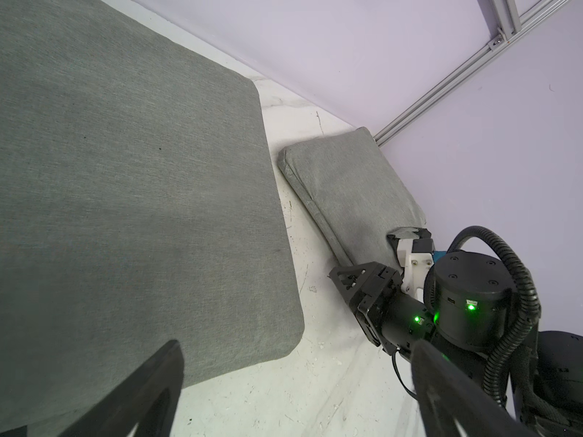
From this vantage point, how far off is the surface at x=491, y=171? 61.4 cm
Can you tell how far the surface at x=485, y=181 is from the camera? 62.2 cm
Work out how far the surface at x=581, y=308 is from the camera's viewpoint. 48.1 cm
